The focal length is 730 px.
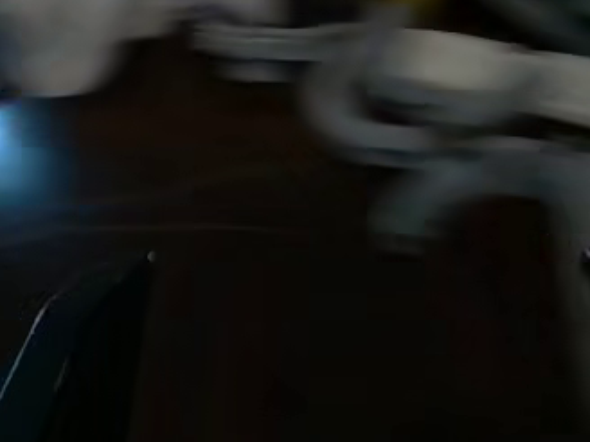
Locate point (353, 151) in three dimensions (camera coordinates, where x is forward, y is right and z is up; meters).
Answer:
(0.224, 0.018, 0.022)

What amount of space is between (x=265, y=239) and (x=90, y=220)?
0.203 ft

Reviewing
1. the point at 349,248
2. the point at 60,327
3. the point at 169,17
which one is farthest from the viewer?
the point at 169,17

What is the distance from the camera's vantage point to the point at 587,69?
0.678 ft

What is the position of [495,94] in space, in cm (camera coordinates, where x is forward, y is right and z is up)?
(21.2, 6.0, 3.8)

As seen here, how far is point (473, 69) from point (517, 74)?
0.015m

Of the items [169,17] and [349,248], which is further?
[169,17]

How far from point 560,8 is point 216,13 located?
0.132 m

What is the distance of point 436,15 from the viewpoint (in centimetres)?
25.0

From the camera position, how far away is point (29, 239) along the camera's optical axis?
0.232 meters

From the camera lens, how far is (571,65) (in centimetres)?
21.2

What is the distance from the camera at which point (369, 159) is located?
21.9cm

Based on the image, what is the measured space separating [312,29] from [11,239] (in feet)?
0.413

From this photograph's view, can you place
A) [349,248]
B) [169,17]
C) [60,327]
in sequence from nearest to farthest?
[60,327] < [349,248] < [169,17]

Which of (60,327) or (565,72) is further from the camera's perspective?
(565,72)

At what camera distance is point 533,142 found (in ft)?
0.662

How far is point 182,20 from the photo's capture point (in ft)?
1.019

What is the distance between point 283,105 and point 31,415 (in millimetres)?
190

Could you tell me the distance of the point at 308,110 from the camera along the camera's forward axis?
24.6 cm

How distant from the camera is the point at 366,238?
19.8 cm

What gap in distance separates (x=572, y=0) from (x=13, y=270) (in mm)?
190

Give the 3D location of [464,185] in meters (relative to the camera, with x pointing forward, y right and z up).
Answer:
(0.201, 0.047, 0.010)

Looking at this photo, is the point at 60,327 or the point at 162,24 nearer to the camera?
the point at 60,327
